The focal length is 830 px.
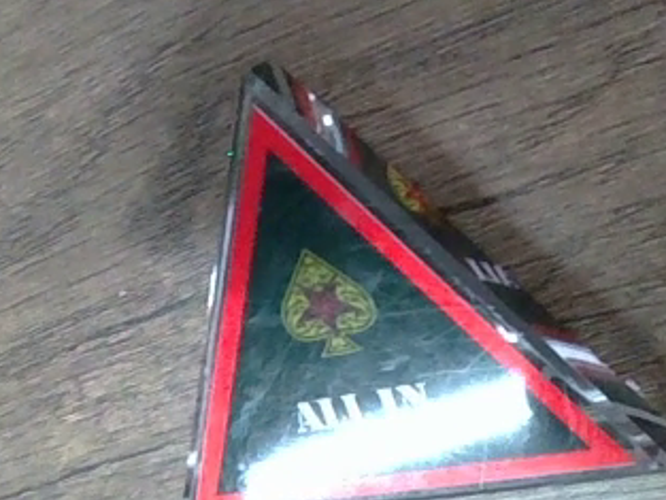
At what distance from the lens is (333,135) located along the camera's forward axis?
9.8 cm

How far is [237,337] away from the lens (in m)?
0.105

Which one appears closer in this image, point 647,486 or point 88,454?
point 647,486

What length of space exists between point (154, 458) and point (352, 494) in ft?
0.126

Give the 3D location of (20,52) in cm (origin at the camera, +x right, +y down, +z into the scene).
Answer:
(-4.4, -2.8, 11.4)

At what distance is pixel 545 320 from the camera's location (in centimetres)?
10.1

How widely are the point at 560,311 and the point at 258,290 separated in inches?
1.49

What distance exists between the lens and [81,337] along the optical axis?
0.420 feet

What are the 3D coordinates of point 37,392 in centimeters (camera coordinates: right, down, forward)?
(-4.7, 2.3, 13.4)

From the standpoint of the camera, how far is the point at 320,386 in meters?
0.104

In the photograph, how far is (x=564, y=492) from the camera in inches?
4.46

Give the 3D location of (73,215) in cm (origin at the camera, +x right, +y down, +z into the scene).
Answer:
(-3.8, -0.5, 12.1)

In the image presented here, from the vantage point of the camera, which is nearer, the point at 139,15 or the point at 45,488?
the point at 139,15

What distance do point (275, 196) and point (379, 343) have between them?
2.1 cm

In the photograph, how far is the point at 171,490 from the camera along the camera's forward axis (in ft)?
0.437

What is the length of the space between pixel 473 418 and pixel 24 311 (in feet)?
0.236

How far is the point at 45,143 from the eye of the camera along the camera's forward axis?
4.64 inches

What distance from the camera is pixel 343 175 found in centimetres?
9.5

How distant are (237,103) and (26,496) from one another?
8.1cm

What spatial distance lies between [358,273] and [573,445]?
3.2 cm
